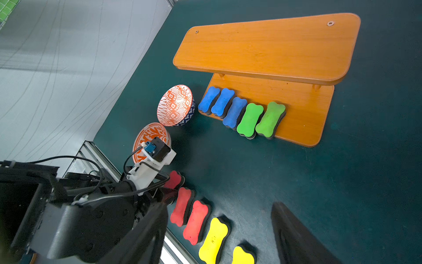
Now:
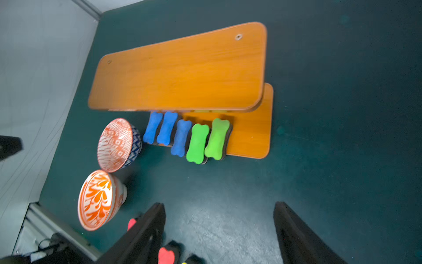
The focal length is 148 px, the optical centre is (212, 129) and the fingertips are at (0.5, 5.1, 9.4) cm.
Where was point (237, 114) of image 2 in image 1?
[293, 103]
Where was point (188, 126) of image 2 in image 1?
[243, 104]
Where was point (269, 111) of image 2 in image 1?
[327, 106]
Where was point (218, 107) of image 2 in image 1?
[301, 76]
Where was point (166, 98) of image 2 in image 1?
[249, 64]
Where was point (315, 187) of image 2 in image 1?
[362, 184]
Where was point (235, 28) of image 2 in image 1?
[327, 16]
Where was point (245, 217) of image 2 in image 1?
[280, 196]
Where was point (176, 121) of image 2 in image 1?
[232, 98]
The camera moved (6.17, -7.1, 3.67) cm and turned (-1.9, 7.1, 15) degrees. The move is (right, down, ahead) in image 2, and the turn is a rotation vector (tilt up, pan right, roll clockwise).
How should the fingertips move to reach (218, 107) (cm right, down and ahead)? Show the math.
Match in image 1: (301, 76)
Lens distortion: small
Without the rotation = (301, 76) rotated by (1.9, -7.1, -15) degrees = (263, 56)
Parallax in y = 56 − 107 = -51 px
Pixels from centre = 56 − 129 = -73 px
Depth = (focal length × move down − pixels from centre × move ahead) / parallax = (148 × (-7.1) − (-73) × 3.67) / (-51) = (-1050.8 − (-267.91)) / (-51) = -782.89 / (-51) = 15.4 cm
Right of the camera ≈ 0.6 cm
Down from the camera ≈ -2.1 cm
Offset = (right, down, depth) − fingertips = (0.6, -2.1, 15.4) − (0.5, 5.1, 9.4) = (0.1, -7.2, 6.0) cm
Is that point where the fingertips would close? no
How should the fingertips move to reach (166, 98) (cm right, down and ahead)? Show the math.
Match in image 1: (249, 64)
Lens distortion: small
Without the rotation = (249, 64) rotated by (1.9, -7.1, -15) degrees = (212, 54)
Parallax in x = 212 − 166 = 46 px
Pixels from centre = 212 − 212 = 0 px
Depth = (focal length × move right − pixels from centre × move ahead) / parallax = (148 × 6.17 − 0 × 3.67) / 46 = (913.16 − 0) / 46 = 913.16 / 46 = 19.9 cm
Right of the camera ≈ -6.3 cm
Down from the camera ≈ -3.9 cm
Offset = (right, down, depth) − fingertips = (-6.3, -3.9, 19.9) − (0.5, 5.1, 9.4) = (-6.8, -9.0, 10.5) cm
Is that point where the fingertips would close? no
